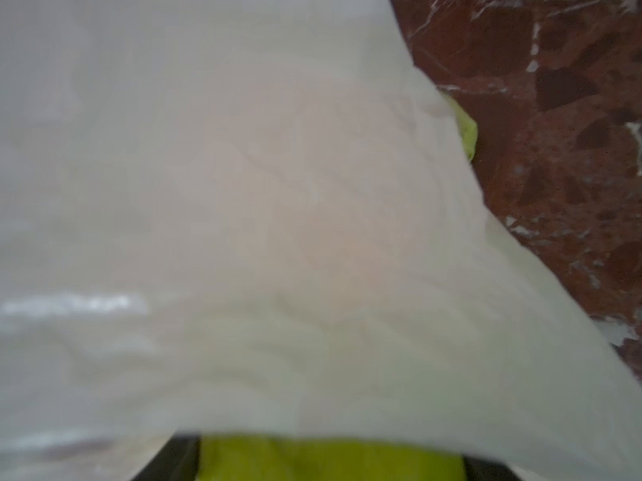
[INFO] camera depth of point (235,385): 13.3 cm.
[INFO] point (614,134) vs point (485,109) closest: Point (614,134).
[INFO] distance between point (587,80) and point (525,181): 5.7 cm.
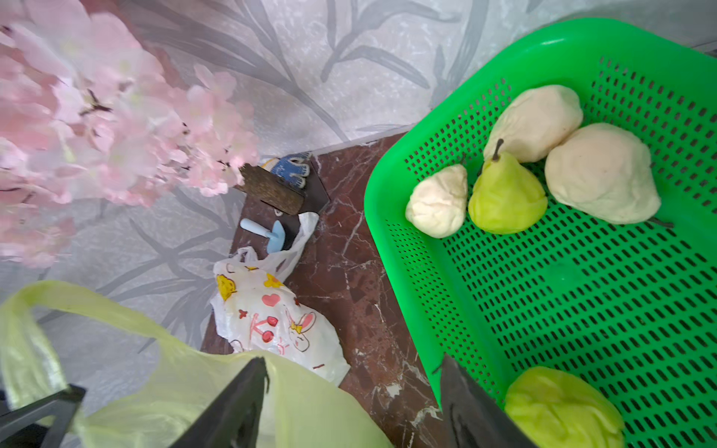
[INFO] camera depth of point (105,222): 56.3 cm.
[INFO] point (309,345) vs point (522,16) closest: Point (522,16).
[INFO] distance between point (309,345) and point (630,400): 34.1 cm.
